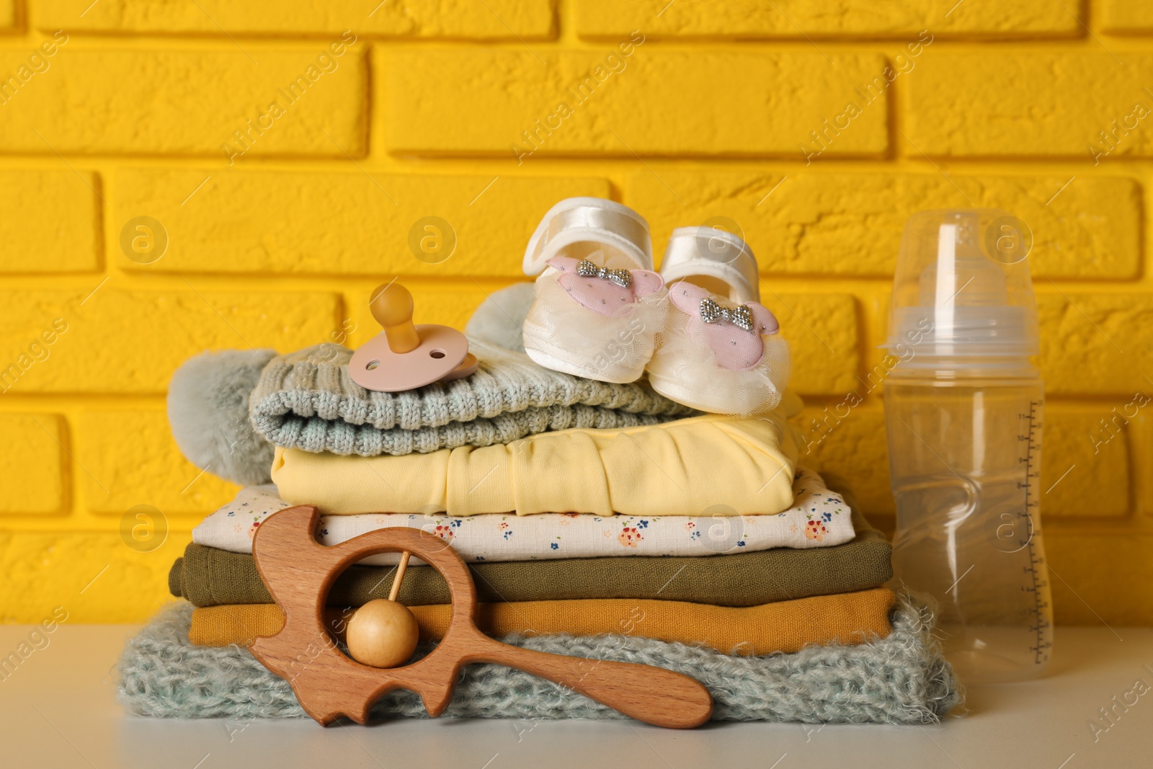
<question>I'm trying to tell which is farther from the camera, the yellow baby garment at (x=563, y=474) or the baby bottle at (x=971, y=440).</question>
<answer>The baby bottle is more distant.</answer>
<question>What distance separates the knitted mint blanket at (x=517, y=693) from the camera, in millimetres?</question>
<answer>It's roughly 472 millimetres from the lens.</answer>
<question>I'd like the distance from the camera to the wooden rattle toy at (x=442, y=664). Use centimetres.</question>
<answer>About 46 centimetres from the camera.</answer>
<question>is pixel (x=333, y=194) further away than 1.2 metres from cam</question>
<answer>No</answer>
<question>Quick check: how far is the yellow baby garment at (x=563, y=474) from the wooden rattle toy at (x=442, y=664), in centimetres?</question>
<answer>I'd say 8 centimetres.</answer>
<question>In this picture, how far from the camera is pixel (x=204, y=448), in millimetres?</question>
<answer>Around 529 millimetres.</answer>
